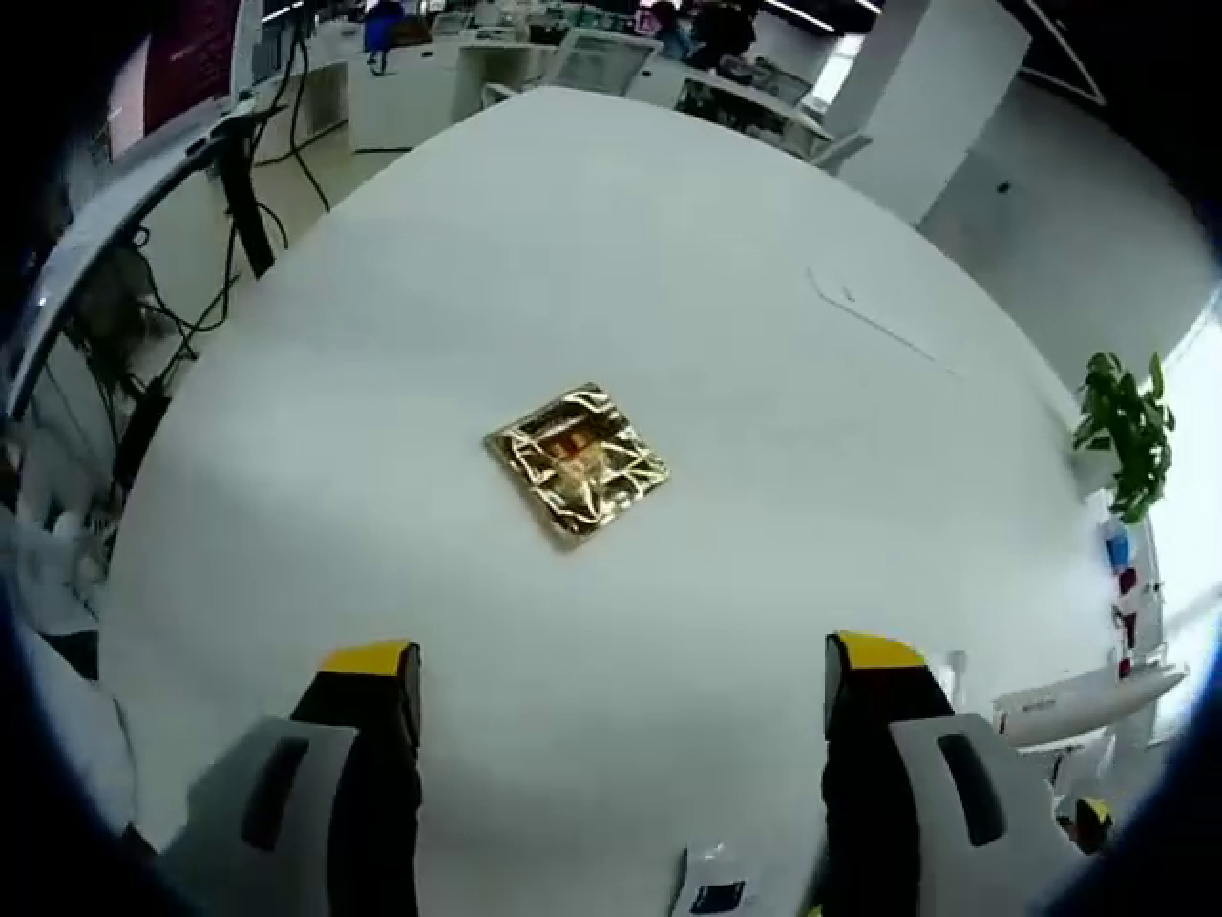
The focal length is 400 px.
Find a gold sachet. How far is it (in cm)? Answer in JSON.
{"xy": [577, 463], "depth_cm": 18.0}
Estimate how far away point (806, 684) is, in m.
0.15
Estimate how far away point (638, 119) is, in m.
0.50
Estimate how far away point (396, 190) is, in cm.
26.8
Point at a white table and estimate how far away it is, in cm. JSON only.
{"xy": [764, 381], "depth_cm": 23.6}
